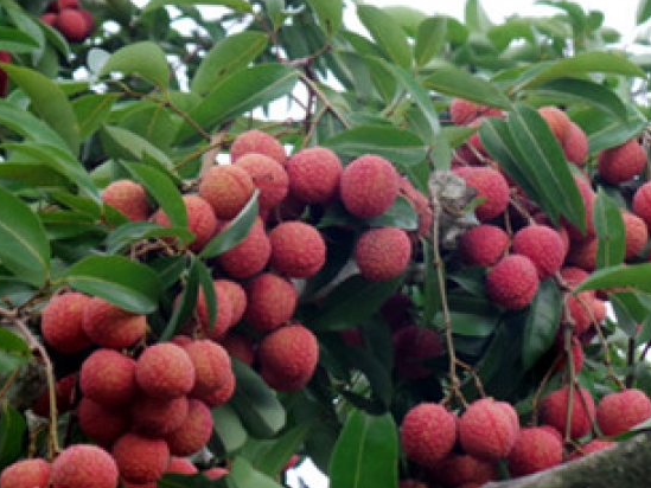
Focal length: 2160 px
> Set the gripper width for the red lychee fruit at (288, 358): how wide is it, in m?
0.033 meters
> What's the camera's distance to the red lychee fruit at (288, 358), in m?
1.175 meters
